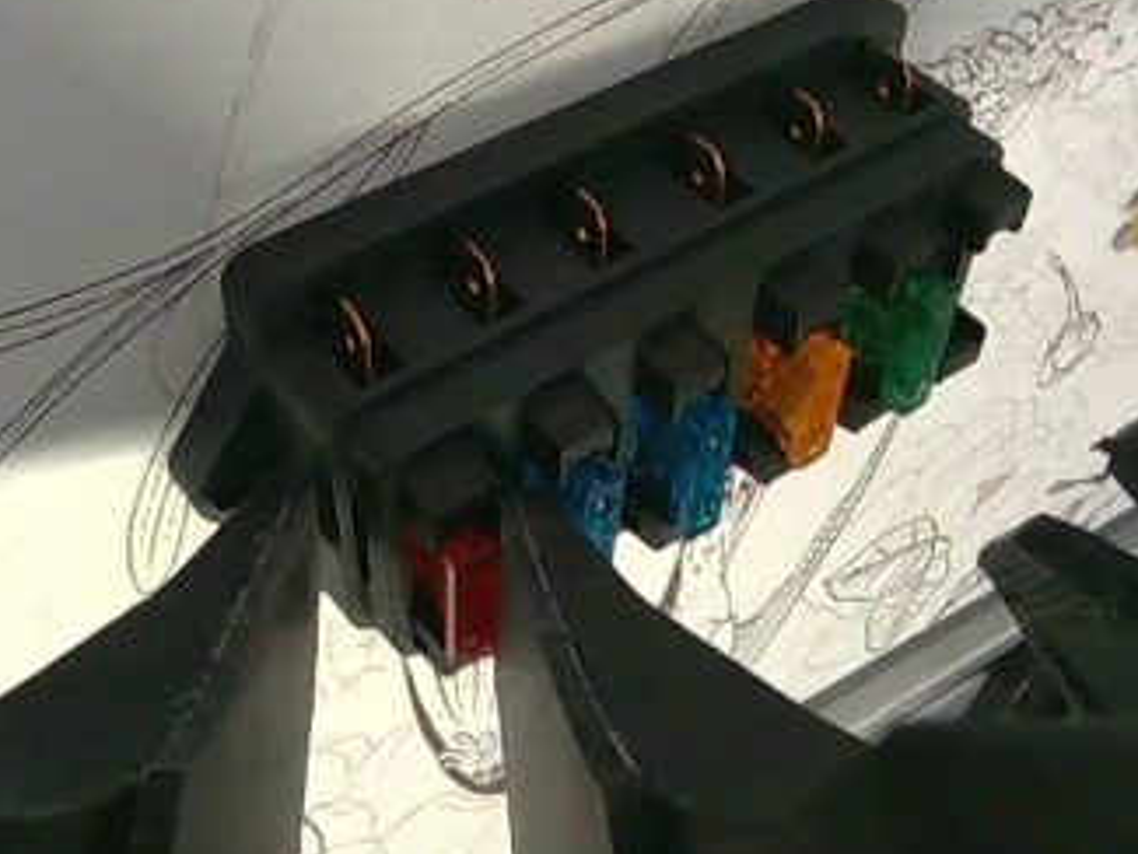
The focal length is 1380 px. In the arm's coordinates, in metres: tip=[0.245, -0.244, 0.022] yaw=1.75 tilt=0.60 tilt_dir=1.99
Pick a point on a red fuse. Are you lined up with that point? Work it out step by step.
Red fuse: pixel (460, 582)
Spot straight below the gripper: (361, 509)
Error right in the picture ≈ 0.003 m
Error up in the picture ≈ 0.003 m
Picture right, in the arm's axes = (cos(yaw), sin(yaw)) = (cos(1.75), sin(1.75)) = (-0.178, 0.984)
Picture up, in the arm's axes = (-sin(yaw), cos(yaw)) = (-0.984, -0.178)
Move = error right × picture right + error up × picture up = 0.003 × (-0.178, 0.984) + 0.003 × (-0.984, -0.178) = (-0.003, 0.002) m
Goal = tip + move = (0.245, -0.244) + (-0.003, 0.002) = (0.242, -0.242) m
Length of the move = √((-0.003)² + 0.002²) = 0.004 m
Lined up (within 0.02 m)? 0.004 < 0.02, so yes
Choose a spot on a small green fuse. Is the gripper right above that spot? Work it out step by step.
Small green fuse: pixel (901, 330)
Spot straight below the gripper: (361, 509)
Error right in the picture ≈ 0.067 m
Error up in the picture ≈ 0.004 m
Picture right, in the arm's axes = (cos(yaw), sin(yaw)) = (cos(1.75), sin(1.75)) = (-0.178, 0.984)
Picture up, in the arm's axes = (-sin(yaw), cos(yaw)) = (-0.984, -0.178)
Move = error right × picture right + error up × picture up = 0.067 × (-0.178, 0.984) + 0.004 × (-0.984, -0.178) = (-0.016, 0.065) m
Goal = tip + move = (0.245, -0.244) + (-0.016, 0.065) = (0.229, -0.179) m
Length of the move = √((-0.016)² + 0.065²) = 0.067 m
Lined up (within 0.02 m)? 0.067 ≥ 0.02, so no
